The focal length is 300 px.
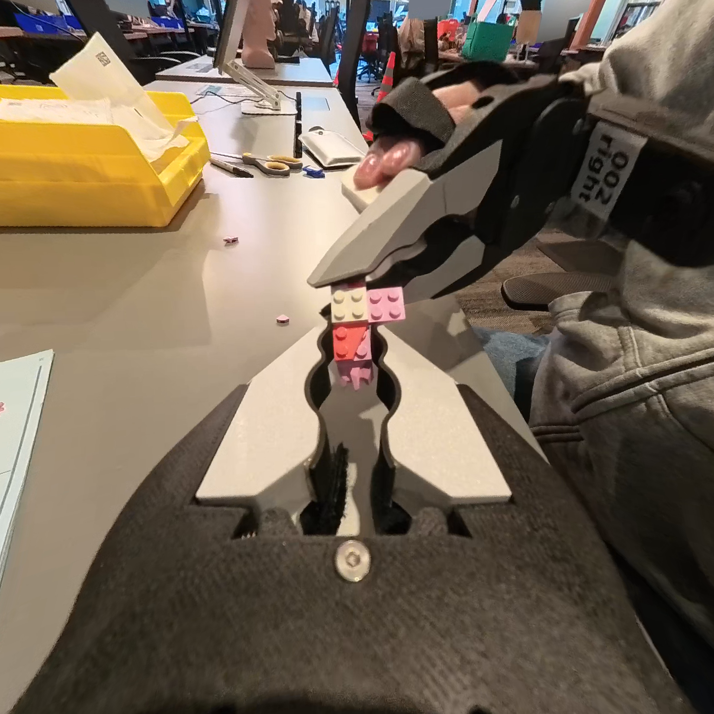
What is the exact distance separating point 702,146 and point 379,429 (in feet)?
0.62

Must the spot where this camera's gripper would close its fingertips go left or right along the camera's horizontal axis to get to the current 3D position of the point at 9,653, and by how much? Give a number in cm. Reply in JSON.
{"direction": "left", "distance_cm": 13.5}

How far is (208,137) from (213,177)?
0.947ft

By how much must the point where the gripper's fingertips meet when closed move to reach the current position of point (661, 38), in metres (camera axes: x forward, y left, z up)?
(0.020, -0.175, 0.168)

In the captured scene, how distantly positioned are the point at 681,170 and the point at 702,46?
0.373 ft

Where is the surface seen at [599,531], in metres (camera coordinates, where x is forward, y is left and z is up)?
(0.243, -0.197, -0.142)

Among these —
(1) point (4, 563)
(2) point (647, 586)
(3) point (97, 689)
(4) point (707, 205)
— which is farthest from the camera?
(2) point (647, 586)

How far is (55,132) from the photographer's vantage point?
28.0 centimetres

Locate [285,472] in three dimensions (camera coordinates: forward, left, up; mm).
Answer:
(68, 16, -26)

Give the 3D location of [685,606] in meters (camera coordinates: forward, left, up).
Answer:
(0.191, -0.210, -0.160)

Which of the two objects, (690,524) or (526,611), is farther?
(690,524)

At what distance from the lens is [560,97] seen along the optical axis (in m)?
0.13

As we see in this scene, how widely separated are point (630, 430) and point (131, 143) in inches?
18.71

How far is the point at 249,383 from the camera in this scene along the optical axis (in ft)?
0.32

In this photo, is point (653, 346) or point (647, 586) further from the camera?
point (647, 586)

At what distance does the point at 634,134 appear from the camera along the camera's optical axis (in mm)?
131

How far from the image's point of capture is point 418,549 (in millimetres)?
52

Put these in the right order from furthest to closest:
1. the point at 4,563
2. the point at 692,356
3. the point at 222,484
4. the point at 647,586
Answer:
1. the point at 647,586
2. the point at 692,356
3. the point at 4,563
4. the point at 222,484

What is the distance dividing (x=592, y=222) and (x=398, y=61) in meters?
5.37

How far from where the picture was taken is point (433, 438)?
77 mm

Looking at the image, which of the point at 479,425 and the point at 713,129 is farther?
the point at 713,129

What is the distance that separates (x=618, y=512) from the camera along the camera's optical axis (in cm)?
21.2

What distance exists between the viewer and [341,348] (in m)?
0.13

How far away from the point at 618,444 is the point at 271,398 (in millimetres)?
224

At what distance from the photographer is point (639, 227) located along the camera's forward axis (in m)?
0.14

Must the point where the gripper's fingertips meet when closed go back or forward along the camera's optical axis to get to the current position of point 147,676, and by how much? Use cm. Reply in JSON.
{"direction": "back", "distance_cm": 11.3}

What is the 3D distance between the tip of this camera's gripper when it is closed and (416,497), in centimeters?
9.7
